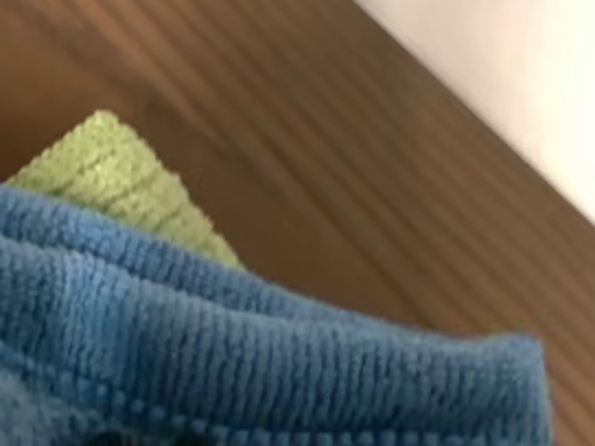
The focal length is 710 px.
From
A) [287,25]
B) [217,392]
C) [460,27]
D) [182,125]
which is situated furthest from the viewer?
[460,27]

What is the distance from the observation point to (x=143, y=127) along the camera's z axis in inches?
6.96

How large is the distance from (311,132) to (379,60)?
0.116 ft

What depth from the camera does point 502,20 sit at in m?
0.231

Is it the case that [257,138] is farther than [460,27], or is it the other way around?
[460,27]

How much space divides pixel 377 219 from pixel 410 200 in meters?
0.013

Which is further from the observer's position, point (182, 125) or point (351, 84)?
point (351, 84)

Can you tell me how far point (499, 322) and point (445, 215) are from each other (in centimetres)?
3.4

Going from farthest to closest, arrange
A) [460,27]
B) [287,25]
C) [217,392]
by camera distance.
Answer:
[460,27], [287,25], [217,392]

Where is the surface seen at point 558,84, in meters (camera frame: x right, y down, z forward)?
(0.078, -0.043, 0.238)

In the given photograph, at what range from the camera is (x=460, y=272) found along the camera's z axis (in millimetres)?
219

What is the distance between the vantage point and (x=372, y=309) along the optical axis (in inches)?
7.93

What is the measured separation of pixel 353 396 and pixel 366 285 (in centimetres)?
9.4

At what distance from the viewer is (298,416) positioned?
0.346 feet

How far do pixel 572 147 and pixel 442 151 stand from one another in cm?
4.5

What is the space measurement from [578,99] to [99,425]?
0.192 m

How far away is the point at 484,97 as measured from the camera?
23.8 cm

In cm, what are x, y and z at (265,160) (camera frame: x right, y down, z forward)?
(-0.9, -1.7, 19.5)

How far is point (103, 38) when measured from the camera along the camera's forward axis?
177mm

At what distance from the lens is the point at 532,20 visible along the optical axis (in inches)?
9.04

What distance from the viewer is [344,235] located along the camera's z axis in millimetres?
202

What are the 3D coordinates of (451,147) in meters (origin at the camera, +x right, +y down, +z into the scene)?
(0.044, -0.023, 0.227)
